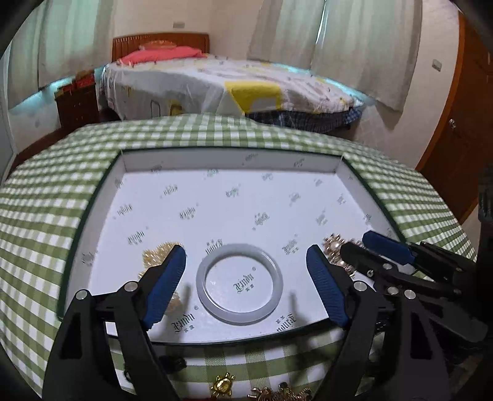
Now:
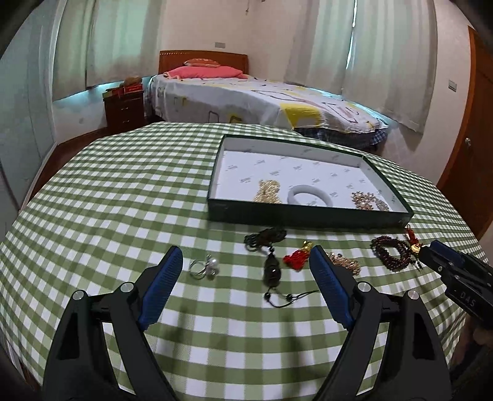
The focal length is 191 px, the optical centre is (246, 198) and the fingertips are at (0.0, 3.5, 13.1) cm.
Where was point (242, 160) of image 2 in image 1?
[144, 191]
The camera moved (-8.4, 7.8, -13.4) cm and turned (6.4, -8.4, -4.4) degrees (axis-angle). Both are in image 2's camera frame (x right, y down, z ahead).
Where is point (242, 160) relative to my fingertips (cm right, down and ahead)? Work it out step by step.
Match in image 1: (144, 191)
Lens distortion: too large to triangulate
Depth by eye ≈ 35.0 cm
Right of the camera ≈ -0.8 cm
Down from the camera ≈ -7.1 cm
From the fingertips = (right, down, depth) − fingertips = (-0.8, -7.1, 35.0) − (0.0, 3.5, 13.1) = (-0.8, -10.6, 21.9) cm
If I closed now, would that point be between the fingertips? no
